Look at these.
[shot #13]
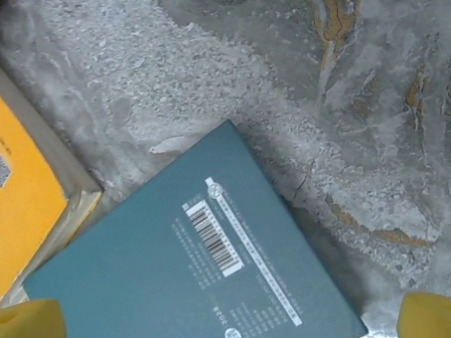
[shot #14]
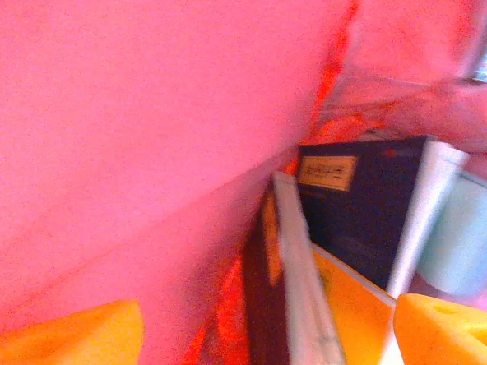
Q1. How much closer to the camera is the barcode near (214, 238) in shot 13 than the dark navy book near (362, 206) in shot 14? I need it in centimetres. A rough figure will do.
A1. 8 centimeters

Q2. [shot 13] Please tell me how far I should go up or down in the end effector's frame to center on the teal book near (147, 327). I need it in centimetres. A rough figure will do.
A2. Down 7 centimeters

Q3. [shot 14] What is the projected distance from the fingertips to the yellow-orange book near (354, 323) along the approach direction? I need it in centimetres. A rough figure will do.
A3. 6 centimeters

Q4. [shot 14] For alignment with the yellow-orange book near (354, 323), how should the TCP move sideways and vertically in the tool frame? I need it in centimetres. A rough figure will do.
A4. Right 5 centimeters and down 8 centimeters

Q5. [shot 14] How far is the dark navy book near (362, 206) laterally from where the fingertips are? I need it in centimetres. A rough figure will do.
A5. Right 7 centimeters

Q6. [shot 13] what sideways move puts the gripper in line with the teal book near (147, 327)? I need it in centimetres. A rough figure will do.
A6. Left 4 centimeters

